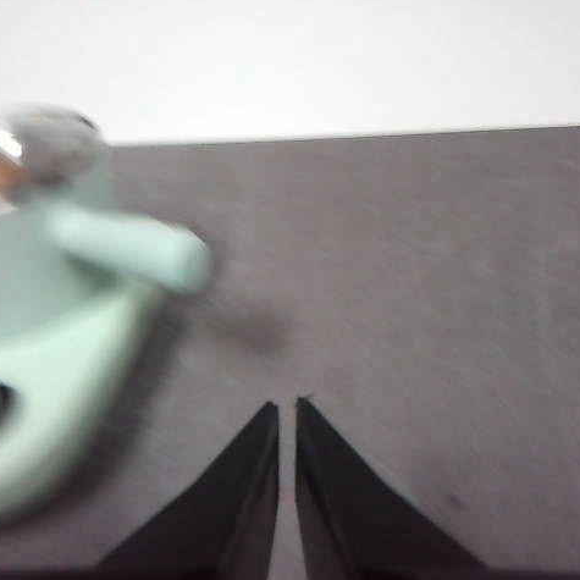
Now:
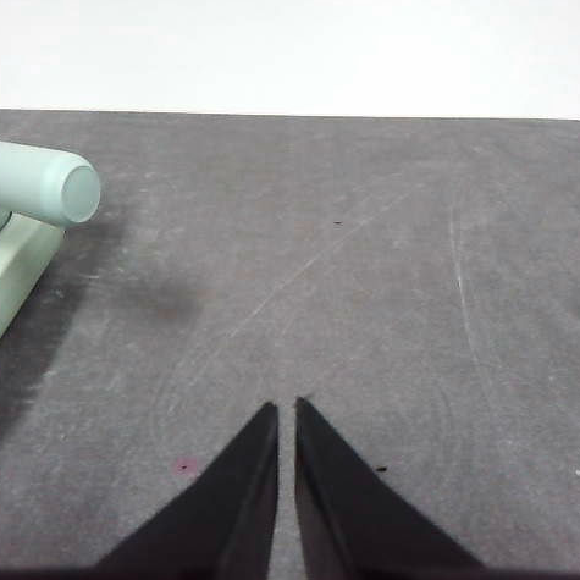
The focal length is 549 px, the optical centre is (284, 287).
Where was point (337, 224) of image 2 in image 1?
[421, 252]
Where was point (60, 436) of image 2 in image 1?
[171, 462]
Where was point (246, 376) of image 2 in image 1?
[330, 408]
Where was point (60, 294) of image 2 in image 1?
[170, 329]
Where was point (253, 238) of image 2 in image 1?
[338, 270]
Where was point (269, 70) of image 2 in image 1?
[353, 95]
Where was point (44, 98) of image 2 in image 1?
[150, 136]
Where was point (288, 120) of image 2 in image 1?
[373, 142]
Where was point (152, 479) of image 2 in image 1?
hidden
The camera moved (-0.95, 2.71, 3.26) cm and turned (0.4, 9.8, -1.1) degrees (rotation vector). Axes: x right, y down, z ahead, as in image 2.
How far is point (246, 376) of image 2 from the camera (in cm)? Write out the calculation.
Match in image 1: (330, 408)
Lens distortion: small
Corrected for the turn = (330, 408) rotated by (-0.4, -9.8, 1.1) degrees = (233, 412)
Parallax in y = 412 - 376 = 36 px
Pixels from centre = 412 - 287 = 125 px
Depth = (focal length * move down - pixels from centre * move ahead) / parallax = (549 * 2.71 - 125 * 3.26) / 36 = (1487.79 - 407.5) / 36 = 1080.29 / 36 = 30.0 cm
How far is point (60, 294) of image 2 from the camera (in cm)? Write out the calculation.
Match in image 1: (170, 329)
Lens distortion: small
Corrected for the turn = (170, 329) rotated by (-0.4, -9.8, 1.1) degrees = (66, 332)
Parallax in y = 332 - 294 = 38 px
Pixels from centre = 332 - 287 = 45 px
Depth = (focal length * move down - pixels from centre * move ahead) / parallax = (549 * 2.71 - 45 * 3.26) / 38 = (1487.79 - 146.7) / 38 = 1341.09 / 38 = 35.3 cm
